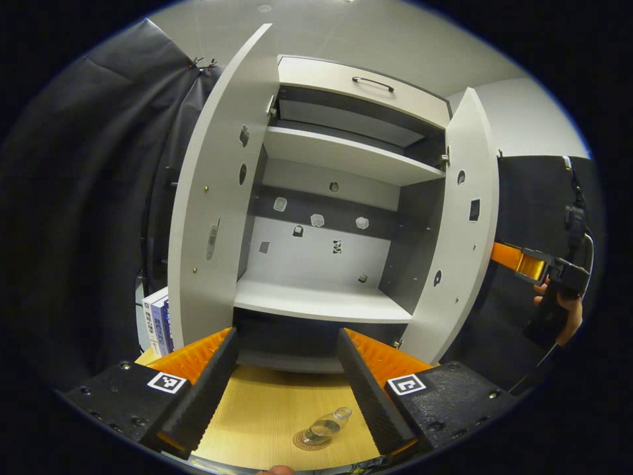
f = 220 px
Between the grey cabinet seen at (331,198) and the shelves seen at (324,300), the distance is 376mm.
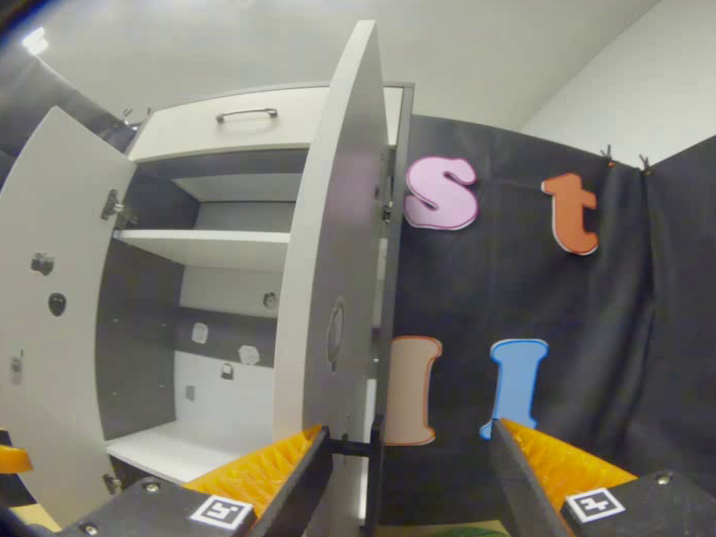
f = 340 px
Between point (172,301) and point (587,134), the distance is 1848mm.
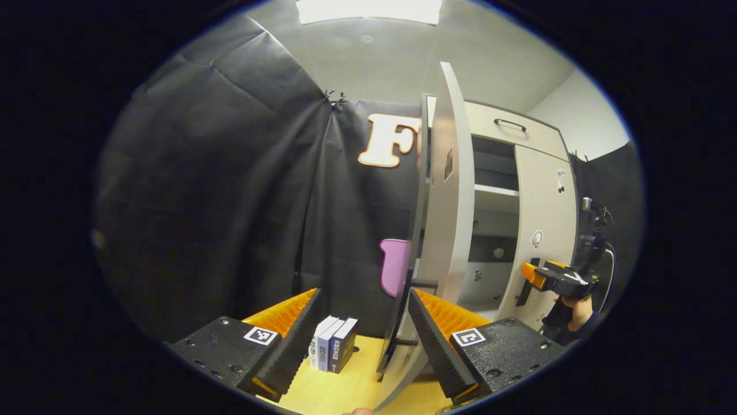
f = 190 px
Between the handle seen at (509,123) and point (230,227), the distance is 827mm.
